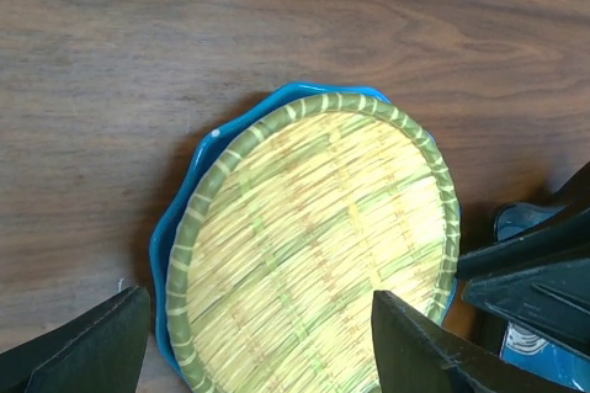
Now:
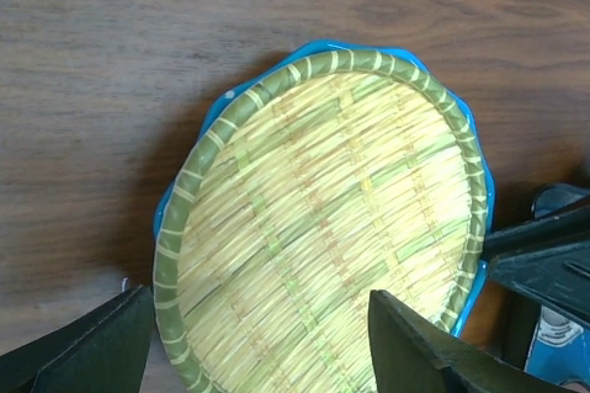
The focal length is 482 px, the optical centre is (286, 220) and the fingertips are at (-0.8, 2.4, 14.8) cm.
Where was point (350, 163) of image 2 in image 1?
[338, 190]
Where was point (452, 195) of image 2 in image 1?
[429, 220]
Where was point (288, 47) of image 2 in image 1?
[268, 88]
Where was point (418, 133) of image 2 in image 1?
[397, 165]
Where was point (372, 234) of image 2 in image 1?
[358, 254]
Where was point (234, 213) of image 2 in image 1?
[237, 232]
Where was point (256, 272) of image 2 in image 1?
[255, 286]
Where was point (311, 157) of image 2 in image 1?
[303, 184]
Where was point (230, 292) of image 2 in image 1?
[231, 303]
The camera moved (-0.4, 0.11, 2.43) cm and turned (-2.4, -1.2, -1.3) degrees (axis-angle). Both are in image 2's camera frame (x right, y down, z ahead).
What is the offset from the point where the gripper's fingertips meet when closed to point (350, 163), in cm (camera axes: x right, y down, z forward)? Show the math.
Same point in image 1: (338, 190)
Lens distortion: small
Corrected for the turn = (338, 190) rotated by (2.4, 1.2, 1.3) degrees = (349, 171)
Parallax in y = 171 - 163 = 8 px, too small to triangulate
Depth by eye ≈ 21.5 cm
Right of the camera = (x - centre x) × depth / focal length = (350 - 286) × 21.5 / 482 = 2.9 cm
Down from the camera = (y - centre y) × depth / focal length = (163 - 220) × 21.5 / 482 = -2.5 cm
From the fingertips = (right, down, depth) - fingertips = (2.9, -2.5, 21.5) - (-0.8, 2.4, 14.8) = (3.7, -4.9, 6.7) cm
Between the fingers? no
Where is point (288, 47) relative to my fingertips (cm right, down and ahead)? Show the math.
Same point in image 1: (268, 88)
Lens distortion: small
Corrected for the turn = (268, 88) rotated by (2.4, 1.2, 1.3) degrees = (281, 66)
Parallax in y = 66 - 47 = 19 px
Pixels from centre = 66 - 220 = -154 px
Depth = (focal length × move down - pixels from centre × move ahead) / parallax = (482 × 0.11 - (-154) × 2.43) / 19 = (53.02 - (-374.22)) / 19 = 427.24 / 19 = 22.5 cm
Right of the camera = (x - centre x) × depth / focal length = (288 - 286) × 22.5 / 482 = 0.1 cm
Down from the camera = (y - centre y) × depth / focal length = (47 - 220) × 22.5 / 482 = -8.1 cm
From the fingertips = (right, down, depth) - fingertips = (0.1, -8.1, 22.5) - (-0.8, 2.4, 14.8) = (0.9, -10.5, 7.7) cm
Between the fingers? no
